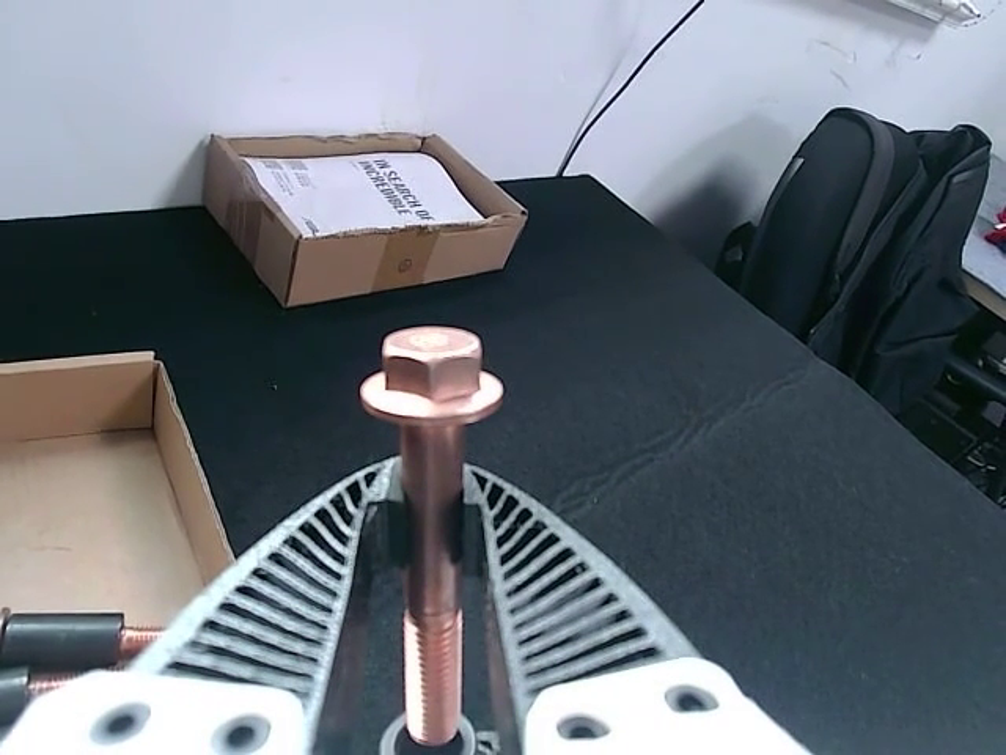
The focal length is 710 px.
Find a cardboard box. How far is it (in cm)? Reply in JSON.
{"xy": [305, 271], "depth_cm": 41.1}
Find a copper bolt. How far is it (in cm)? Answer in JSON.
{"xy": [431, 389], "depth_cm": 10.8}
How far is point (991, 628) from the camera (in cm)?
46.4
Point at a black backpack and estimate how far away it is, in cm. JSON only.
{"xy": [882, 291], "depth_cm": 104.9}
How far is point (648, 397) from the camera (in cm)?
51.0
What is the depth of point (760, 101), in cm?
83.9
